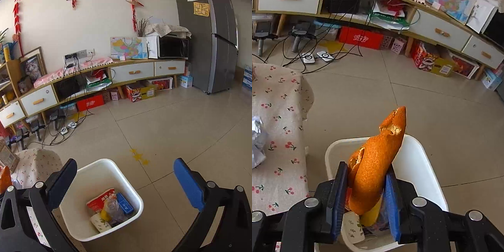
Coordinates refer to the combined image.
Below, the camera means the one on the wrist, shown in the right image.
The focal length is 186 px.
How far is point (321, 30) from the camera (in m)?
1.01
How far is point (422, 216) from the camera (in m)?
0.07
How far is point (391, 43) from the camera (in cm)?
120.2
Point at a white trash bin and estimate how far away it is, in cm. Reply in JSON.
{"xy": [417, 158], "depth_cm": 41.2}
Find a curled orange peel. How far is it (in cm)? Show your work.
Location: (375, 161)
Endpoints: (356, 150), (391, 164)
Span in pixels = √((391 - 356)² + (164 - 150)²) = 38 px
Real span ≈ 2.3 cm
Depth = focal length × real span / span in pixels = 186 × 2.3 / 38 = 11.3 cm
